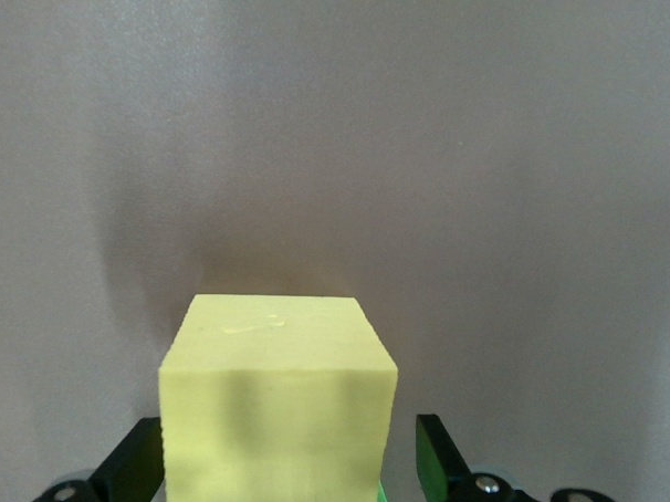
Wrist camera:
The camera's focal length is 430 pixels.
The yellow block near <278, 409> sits 2.4 inches from the gripper's fingertips.
